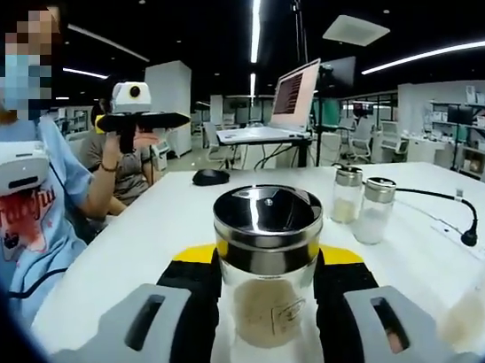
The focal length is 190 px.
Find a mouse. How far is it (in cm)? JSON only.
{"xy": [208, 177], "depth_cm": 47.0}
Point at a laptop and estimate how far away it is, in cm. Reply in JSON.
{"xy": [289, 96], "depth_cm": 68.1}
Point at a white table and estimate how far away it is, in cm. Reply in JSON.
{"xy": [156, 243], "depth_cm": 21.6}
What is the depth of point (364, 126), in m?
2.704
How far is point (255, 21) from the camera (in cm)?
228.7
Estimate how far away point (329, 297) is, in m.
0.059
